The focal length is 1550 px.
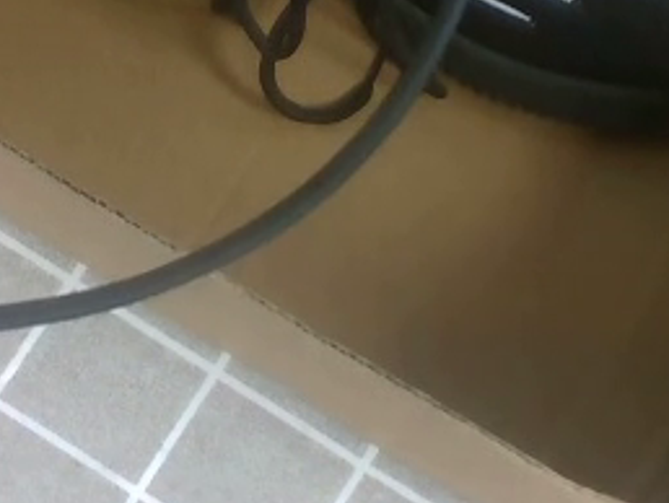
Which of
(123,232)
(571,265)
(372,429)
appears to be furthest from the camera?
(571,265)

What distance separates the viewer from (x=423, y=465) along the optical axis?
409mm

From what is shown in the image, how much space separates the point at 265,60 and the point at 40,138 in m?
0.069

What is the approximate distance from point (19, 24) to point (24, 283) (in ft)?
0.254

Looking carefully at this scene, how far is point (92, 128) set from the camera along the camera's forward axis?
17.67 inches

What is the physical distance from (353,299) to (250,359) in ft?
0.135

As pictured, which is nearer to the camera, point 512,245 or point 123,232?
point 123,232

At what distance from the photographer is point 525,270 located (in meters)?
0.445

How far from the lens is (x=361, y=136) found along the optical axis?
0.447 m

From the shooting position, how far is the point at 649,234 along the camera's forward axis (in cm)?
44.9

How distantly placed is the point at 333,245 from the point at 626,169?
0.291ft

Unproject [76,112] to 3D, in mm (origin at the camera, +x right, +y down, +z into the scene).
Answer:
(-75, -40, 450)

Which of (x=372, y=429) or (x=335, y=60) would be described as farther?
(x=335, y=60)

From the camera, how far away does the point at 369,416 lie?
0.379 metres

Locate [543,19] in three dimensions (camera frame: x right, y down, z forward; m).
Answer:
(0.056, -0.062, 0.417)

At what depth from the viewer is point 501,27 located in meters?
0.423

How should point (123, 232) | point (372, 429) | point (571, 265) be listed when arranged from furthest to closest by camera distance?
point (571, 265)
point (372, 429)
point (123, 232)

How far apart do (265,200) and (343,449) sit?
0.074m

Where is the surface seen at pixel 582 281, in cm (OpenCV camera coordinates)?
(7.1, 0.8, 44.5)

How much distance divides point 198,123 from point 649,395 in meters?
0.150

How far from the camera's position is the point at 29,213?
1.307ft

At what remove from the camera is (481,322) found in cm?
44.0
